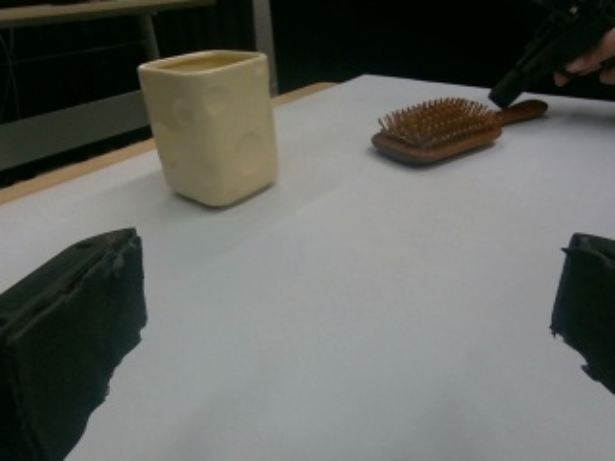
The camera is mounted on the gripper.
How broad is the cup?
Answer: around 0.097 m
